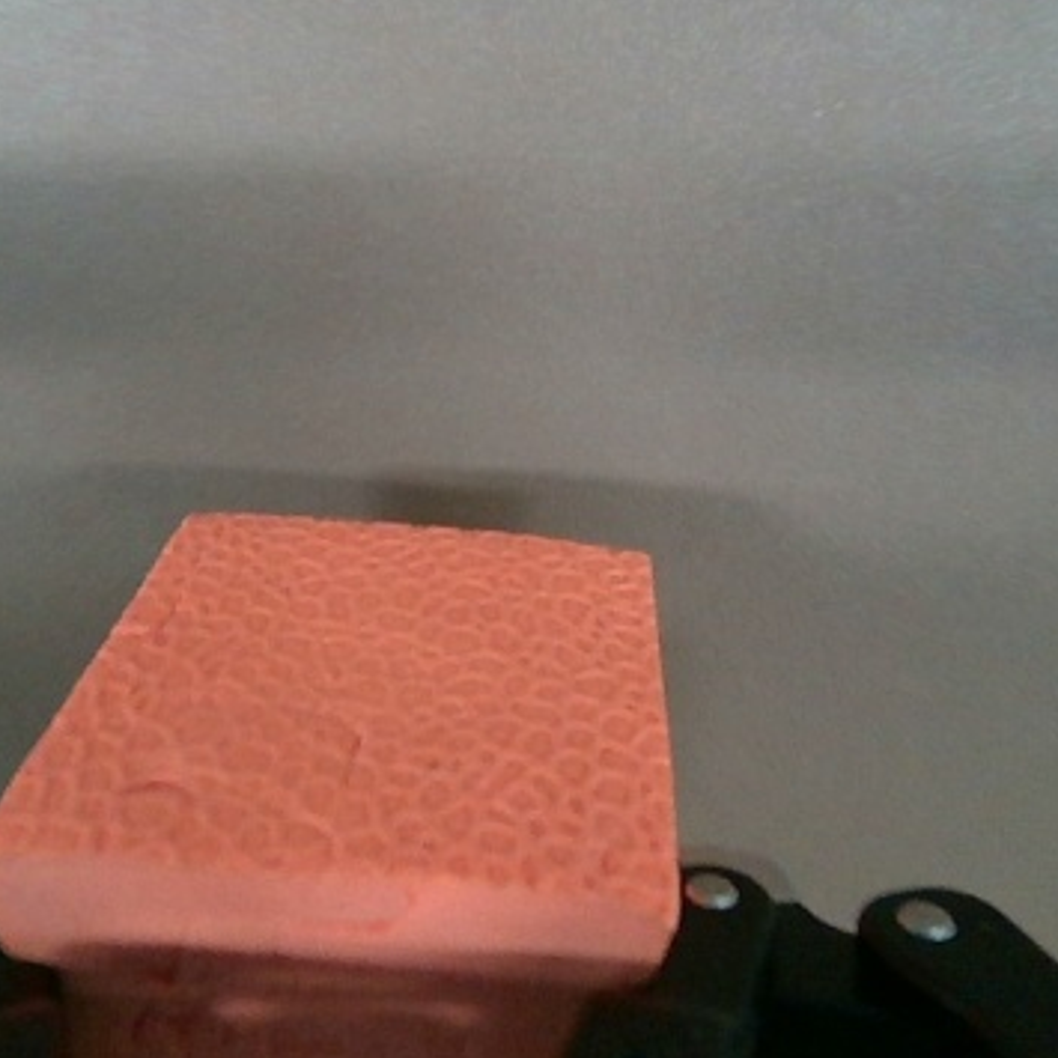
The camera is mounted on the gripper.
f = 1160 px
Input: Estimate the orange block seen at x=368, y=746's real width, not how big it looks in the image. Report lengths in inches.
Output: roughly 2.5 inches
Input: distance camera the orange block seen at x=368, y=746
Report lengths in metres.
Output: roughly 0.116 metres
